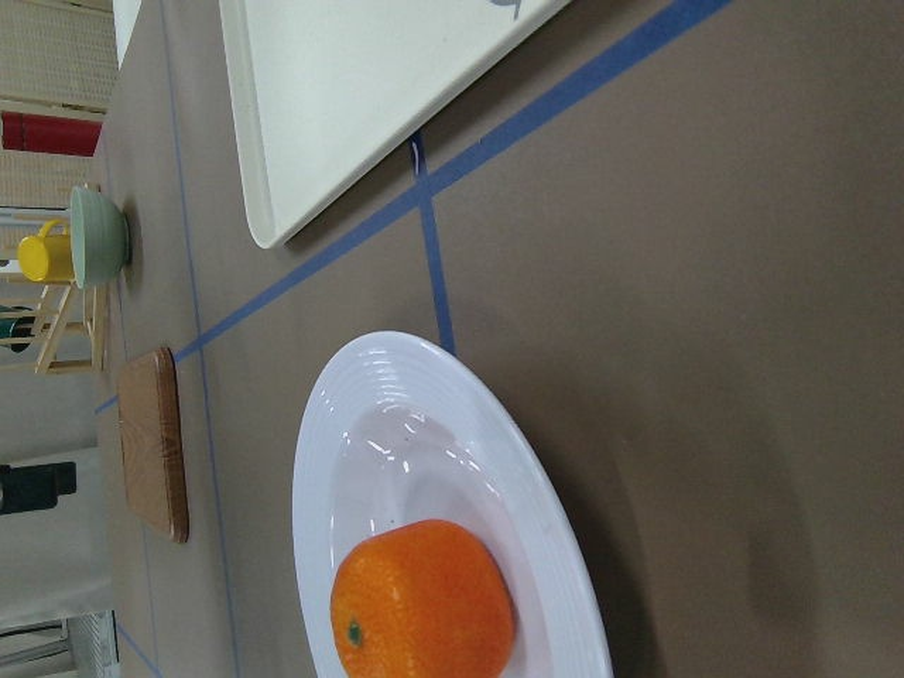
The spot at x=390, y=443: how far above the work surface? 1.5cm
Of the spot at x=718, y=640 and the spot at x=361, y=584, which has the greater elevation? the spot at x=361, y=584
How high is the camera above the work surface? 16.3cm
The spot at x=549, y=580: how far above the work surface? 3.3cm
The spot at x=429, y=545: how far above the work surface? 3.3cm
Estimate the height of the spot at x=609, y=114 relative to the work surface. 0.0cm
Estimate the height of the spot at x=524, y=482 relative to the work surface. 3.5cm
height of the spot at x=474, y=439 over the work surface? 3.2cm
